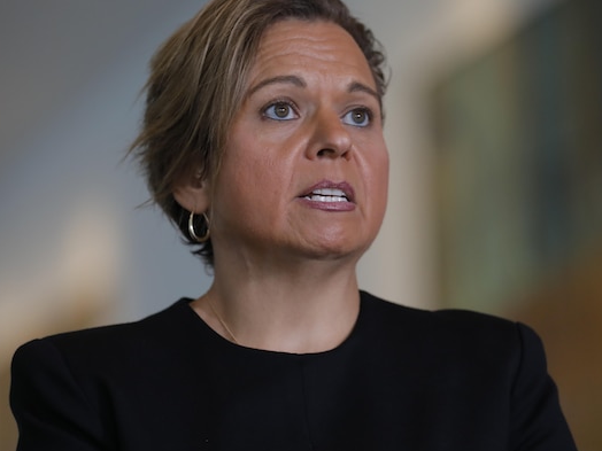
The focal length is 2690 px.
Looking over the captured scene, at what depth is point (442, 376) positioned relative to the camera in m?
4.19

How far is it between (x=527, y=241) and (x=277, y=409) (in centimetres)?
885

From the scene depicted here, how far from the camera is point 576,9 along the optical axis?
12.3 meters

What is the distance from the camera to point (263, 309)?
170 inches

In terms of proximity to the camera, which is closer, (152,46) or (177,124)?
(177,124)

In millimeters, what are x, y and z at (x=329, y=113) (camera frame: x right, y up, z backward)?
(45, 180, -4309)

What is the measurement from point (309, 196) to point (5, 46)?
662 inches

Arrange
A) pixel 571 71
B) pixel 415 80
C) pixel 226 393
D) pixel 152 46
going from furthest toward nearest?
pixel 152 46 → pixel 415 80 → pixel 571 71 → pixel 226 393

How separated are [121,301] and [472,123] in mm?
8252

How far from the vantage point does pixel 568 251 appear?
480 inches

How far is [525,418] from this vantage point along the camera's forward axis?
4166 mm

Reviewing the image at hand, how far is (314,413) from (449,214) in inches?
392

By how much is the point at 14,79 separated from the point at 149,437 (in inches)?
720

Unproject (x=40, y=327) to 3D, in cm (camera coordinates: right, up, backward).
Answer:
(-236, -93, -2442)

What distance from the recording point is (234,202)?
4.31 m

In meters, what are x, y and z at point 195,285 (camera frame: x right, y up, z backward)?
(-0.76, -0.43, -19.33)

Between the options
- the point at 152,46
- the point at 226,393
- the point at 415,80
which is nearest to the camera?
the point at 226,393

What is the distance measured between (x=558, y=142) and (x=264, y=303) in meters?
8.08

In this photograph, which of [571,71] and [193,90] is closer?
[193,90]

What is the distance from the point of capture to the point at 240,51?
4330 mm

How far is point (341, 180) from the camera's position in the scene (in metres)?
4.21

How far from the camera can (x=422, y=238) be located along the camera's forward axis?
14.6m

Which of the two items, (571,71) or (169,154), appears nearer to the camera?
(169,154)
